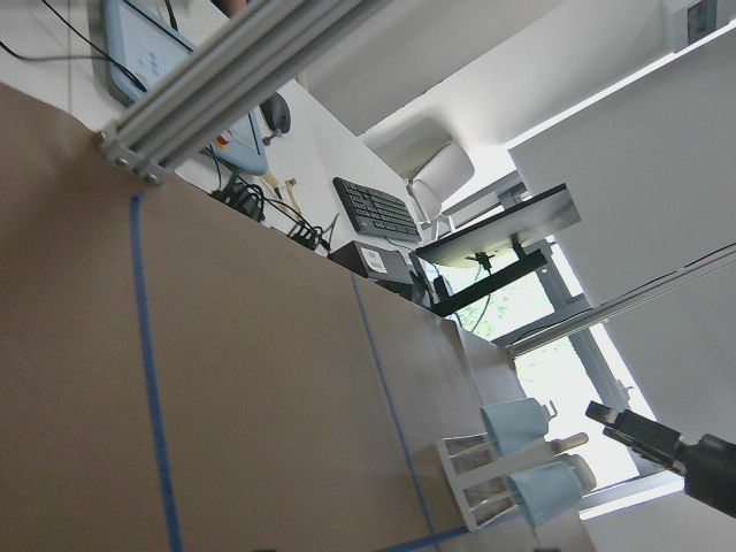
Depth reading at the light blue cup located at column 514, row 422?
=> 779 mm.
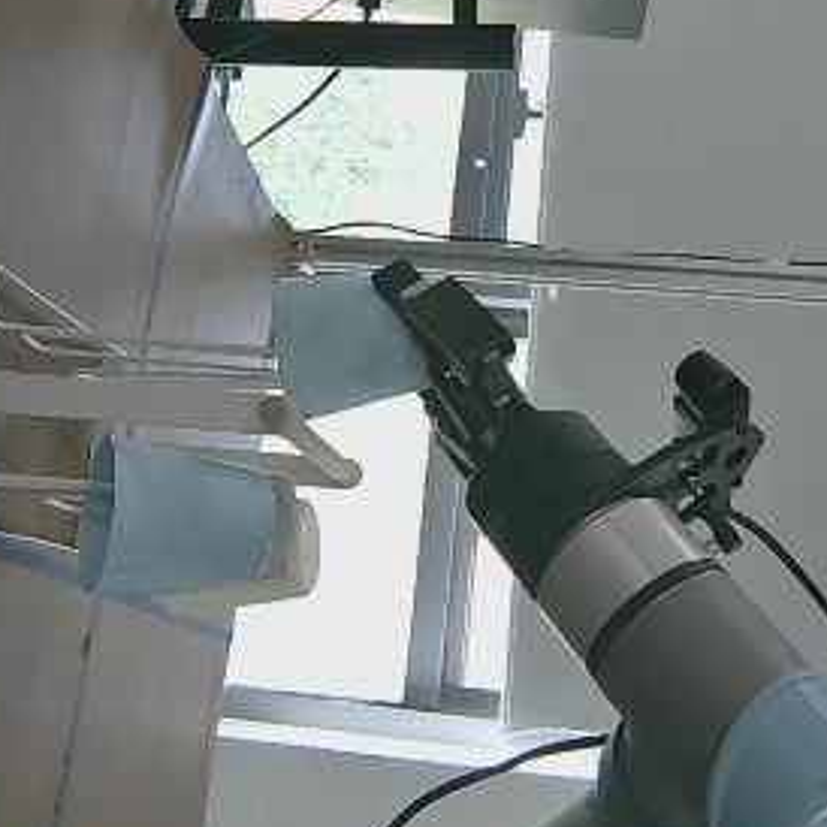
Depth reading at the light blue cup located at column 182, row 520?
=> 667 mm.
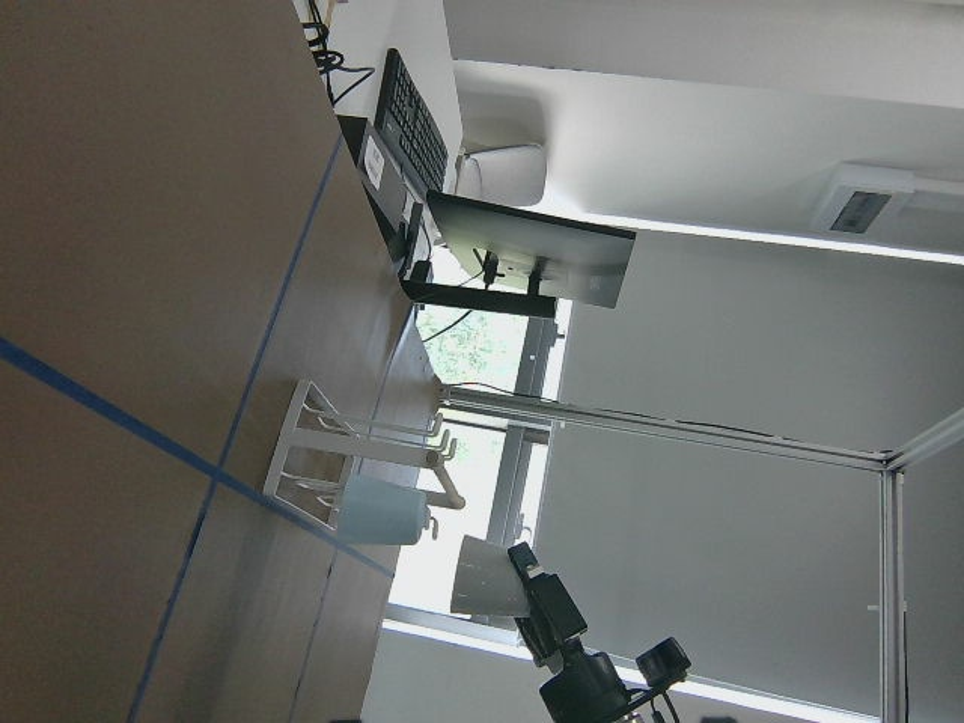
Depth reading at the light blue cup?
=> 724 mm.
